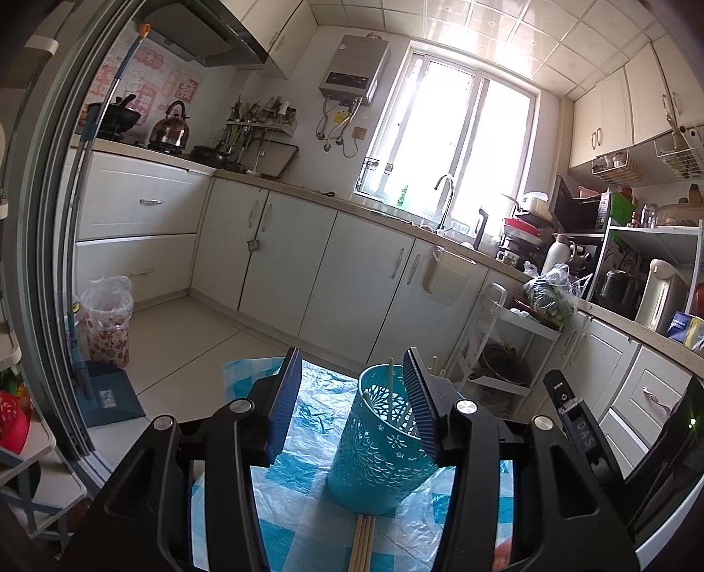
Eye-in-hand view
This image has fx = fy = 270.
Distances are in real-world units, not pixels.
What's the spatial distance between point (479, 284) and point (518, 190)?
0.99 m
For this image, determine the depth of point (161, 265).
1.13 m
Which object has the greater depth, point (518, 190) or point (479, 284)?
point (518, 190)
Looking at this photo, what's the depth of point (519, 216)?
1.36 m
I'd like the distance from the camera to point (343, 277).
1.25 m
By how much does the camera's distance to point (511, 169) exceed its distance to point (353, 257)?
0.33 m
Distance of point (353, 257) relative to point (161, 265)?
0.97 m
